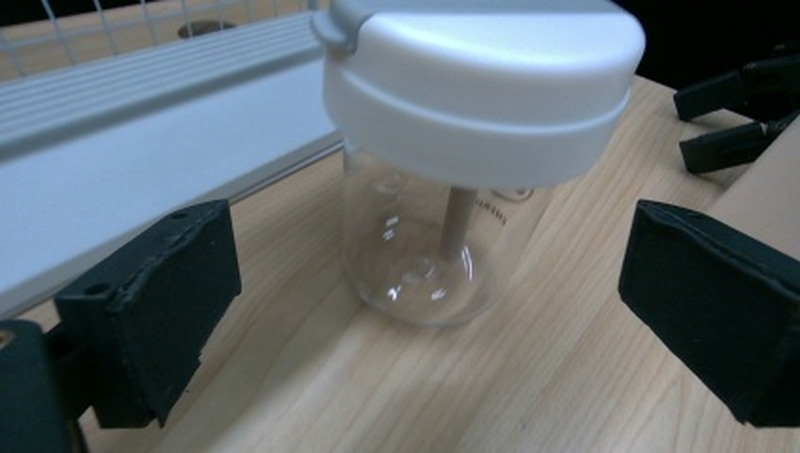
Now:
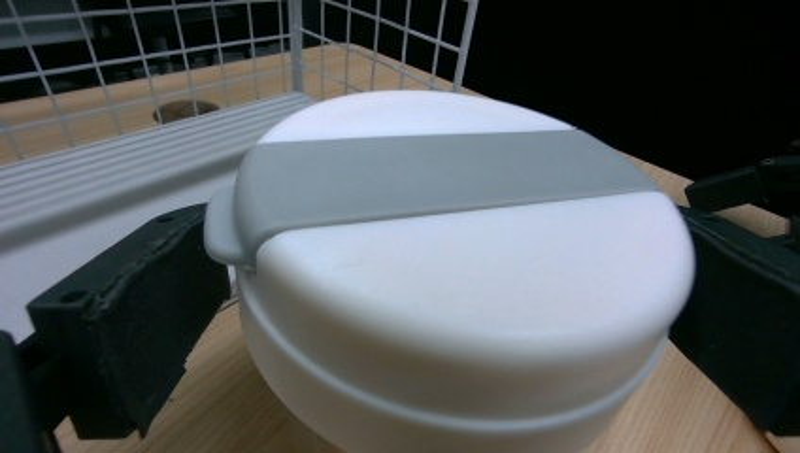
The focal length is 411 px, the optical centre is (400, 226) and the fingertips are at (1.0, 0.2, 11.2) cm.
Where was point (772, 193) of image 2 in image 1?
[751, 95]
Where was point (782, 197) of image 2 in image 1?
[759, 99]
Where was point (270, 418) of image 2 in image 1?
[328, 252]
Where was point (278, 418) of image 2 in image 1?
[336, 248]
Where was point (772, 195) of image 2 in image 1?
[751, 97]
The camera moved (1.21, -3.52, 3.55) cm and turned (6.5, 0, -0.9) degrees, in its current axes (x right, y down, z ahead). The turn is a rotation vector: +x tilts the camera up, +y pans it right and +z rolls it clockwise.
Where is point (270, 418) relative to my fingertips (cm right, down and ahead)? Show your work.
Match in image 1: (328, 252)
Lens distortion: small
With the camera's turn undone = (328, 252) rotated by (-6.5, 0, 0.9) degrees = (326, 298)
Shift in y = 298 - 418 = -120 px
Pixels from centre = 298 - 226 = 72 px
Depth = (focal length * move down - pixels from centre * move ahead) / shift = (411 * (-3.52) - 72 * 3.55) / (-120) = (-1446.72 - 255.6) / (-120) = -1702.32 / (-120) = 14.2 cm
Right of the camera = (x - centre x) * depth / focal length = (270 - 400) * 14.2 / 411 = -4.5 cm
Down from the camera = (y - centre y) * depth / focal length = (418 - 226) * 14.2 / 411 = 6.6 cm
From the fingertips = (right, down, depth) - fingertips = (-4.5, 6.6, 14.2) - (1.0, 0.2, 11.2) = (-5.5, 6.4, 3.0) cm
Between the fingers? no
